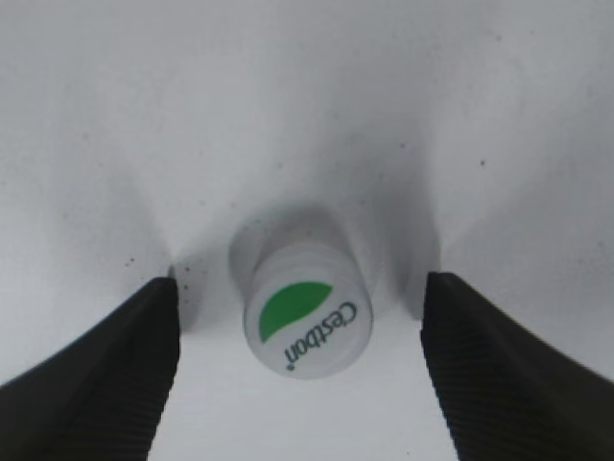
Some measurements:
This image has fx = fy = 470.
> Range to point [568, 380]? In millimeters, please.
74mm.
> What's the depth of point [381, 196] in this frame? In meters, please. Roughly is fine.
0.11m.
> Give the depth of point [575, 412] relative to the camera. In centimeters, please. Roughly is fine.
6cm.
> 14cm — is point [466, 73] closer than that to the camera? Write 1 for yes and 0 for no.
1
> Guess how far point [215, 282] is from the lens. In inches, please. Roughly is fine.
5in.
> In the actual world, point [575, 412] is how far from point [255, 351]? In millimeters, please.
66mm.
